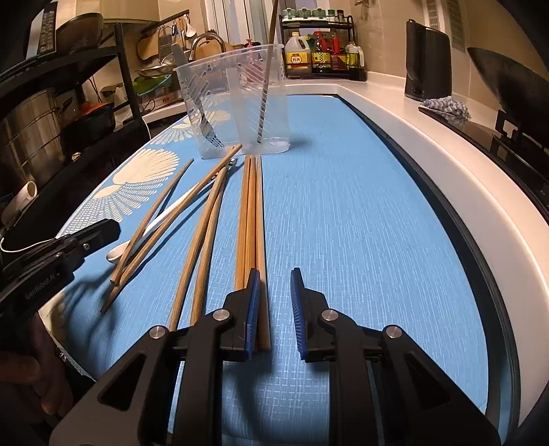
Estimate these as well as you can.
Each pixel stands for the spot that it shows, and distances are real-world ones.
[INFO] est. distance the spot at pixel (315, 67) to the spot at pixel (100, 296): 46.6 inches
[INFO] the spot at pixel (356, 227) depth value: 6.4 inches
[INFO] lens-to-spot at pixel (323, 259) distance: 5.7 inches
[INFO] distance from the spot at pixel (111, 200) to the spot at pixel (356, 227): 12.9 inches
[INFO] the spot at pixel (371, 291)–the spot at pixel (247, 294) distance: 3.2 inches
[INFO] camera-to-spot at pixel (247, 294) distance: 3.6 inches
